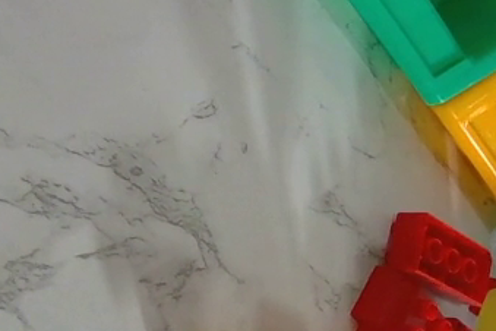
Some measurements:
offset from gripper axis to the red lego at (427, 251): Right by 124 mm and down by 124 mm.
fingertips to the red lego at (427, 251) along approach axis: 160 mm.
